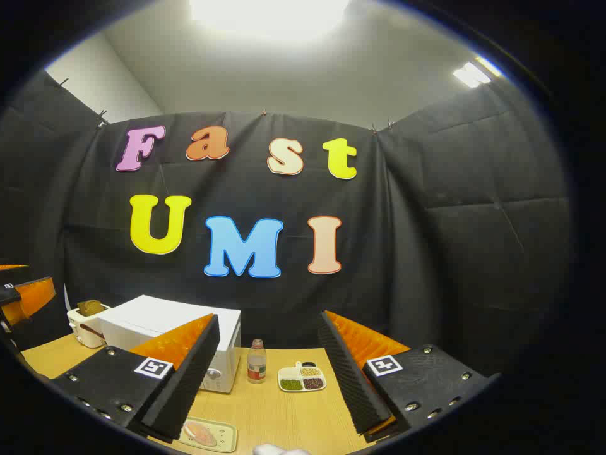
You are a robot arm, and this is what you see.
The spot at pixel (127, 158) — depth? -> 72.3 cm
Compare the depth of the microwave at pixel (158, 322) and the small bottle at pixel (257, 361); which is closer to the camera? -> The microwave
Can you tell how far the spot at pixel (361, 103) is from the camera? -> 206.6 cm
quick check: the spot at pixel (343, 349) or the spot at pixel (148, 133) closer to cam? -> The spot at pixel (343, 349)
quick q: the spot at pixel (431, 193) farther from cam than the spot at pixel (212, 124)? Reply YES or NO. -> NO
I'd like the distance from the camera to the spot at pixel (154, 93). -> 147.2 cm
